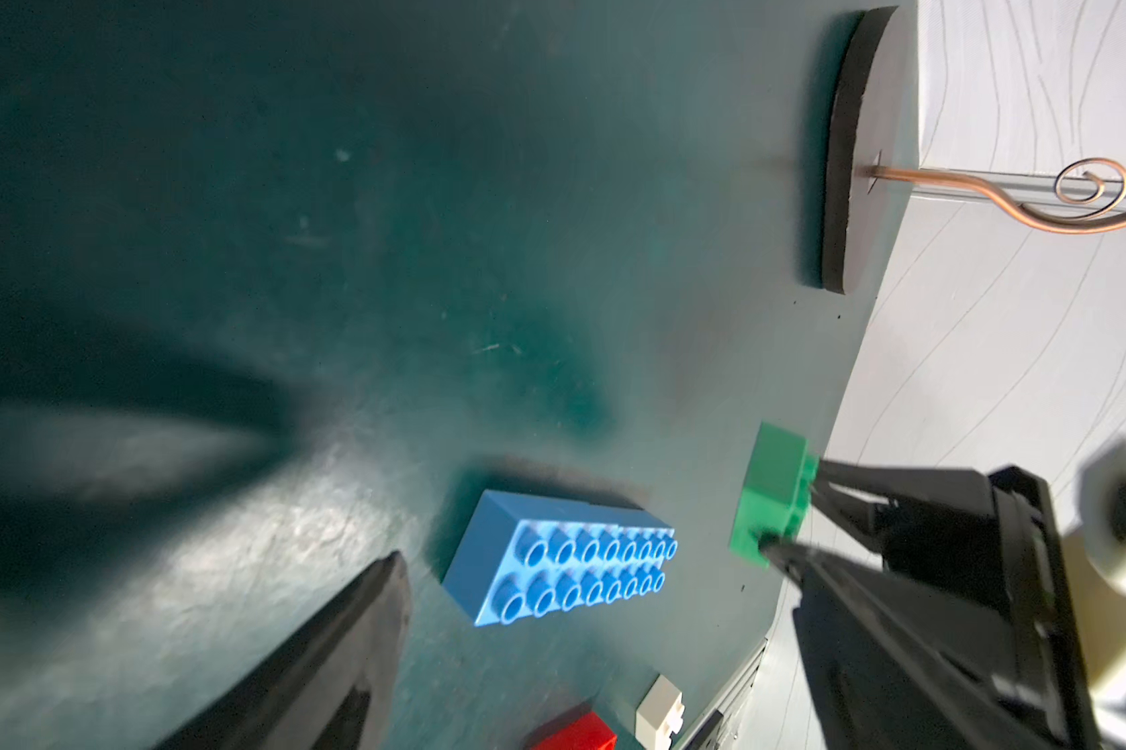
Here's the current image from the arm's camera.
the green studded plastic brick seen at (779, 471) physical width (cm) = 3
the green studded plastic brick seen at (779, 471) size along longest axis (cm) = 5
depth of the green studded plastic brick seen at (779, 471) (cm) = 17
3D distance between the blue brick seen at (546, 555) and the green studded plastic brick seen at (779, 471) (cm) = 9
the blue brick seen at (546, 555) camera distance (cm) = 15
